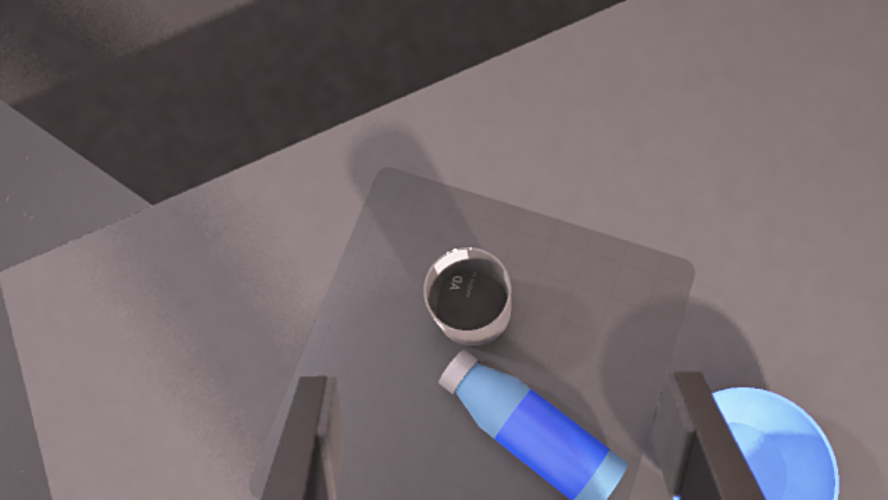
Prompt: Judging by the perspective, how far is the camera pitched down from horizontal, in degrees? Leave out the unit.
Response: 73

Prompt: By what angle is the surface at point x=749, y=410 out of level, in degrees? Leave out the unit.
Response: 50

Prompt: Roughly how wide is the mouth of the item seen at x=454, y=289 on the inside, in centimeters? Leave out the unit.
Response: 5.5

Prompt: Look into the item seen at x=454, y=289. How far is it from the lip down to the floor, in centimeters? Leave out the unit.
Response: 5.8

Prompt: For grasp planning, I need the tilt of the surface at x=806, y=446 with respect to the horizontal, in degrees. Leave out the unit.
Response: 58

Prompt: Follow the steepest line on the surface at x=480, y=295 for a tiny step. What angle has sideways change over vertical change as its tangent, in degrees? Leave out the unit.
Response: 90

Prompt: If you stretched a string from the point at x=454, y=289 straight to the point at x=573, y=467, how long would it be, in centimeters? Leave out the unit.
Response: 15.4

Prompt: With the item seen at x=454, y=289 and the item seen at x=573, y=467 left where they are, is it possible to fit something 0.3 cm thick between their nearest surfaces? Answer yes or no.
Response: Yes

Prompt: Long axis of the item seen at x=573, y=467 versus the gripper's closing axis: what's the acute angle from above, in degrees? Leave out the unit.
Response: 39

